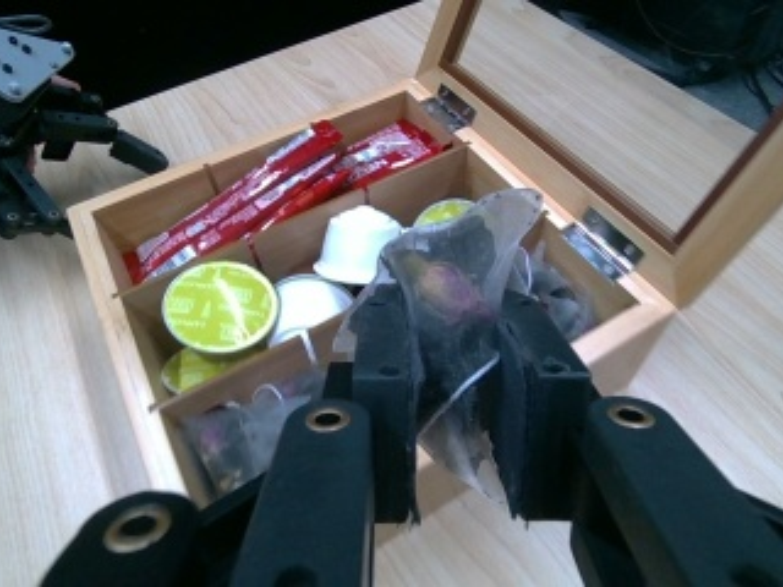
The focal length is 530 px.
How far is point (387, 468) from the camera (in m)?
0.08
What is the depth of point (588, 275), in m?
0.26
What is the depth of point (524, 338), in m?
0.08
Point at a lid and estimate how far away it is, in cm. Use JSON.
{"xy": [218, 297], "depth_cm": 25.7}
